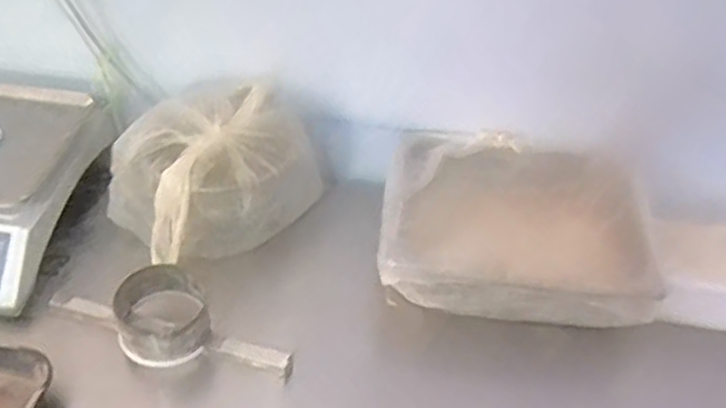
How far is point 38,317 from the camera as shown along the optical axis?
0.863 meters

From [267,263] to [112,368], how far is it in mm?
239

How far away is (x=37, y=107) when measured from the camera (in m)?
0.975

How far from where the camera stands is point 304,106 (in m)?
1.033

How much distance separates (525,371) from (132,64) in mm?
666

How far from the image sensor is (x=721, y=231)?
3.317 ft

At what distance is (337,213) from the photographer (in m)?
1.032

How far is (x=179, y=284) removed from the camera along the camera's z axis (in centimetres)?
84.6

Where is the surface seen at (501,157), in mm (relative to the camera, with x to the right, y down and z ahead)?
(192, -65, 1003)

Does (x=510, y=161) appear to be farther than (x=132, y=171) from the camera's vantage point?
Yes

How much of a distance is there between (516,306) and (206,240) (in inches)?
15.78

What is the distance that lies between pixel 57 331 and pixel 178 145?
0.864ft

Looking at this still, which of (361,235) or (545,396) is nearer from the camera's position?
(545,396)

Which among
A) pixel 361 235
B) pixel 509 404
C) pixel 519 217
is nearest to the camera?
pixel 509 404

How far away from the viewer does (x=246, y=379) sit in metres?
0.855

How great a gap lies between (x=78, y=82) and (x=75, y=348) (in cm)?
36.7

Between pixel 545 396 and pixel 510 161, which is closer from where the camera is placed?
pixel 545 396

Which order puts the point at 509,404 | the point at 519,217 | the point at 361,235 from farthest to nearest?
the point at 361,235 → the point at 519,217 → the point at 509,404

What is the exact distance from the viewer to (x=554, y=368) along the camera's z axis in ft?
2.844

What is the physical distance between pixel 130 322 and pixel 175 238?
0.377 ft

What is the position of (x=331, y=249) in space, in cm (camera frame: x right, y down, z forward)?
(-4.4, 6.4, 101.5)

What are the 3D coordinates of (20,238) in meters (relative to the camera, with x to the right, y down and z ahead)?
(-0.404, 0.040, 0.852)

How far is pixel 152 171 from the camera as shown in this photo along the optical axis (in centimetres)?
89.5
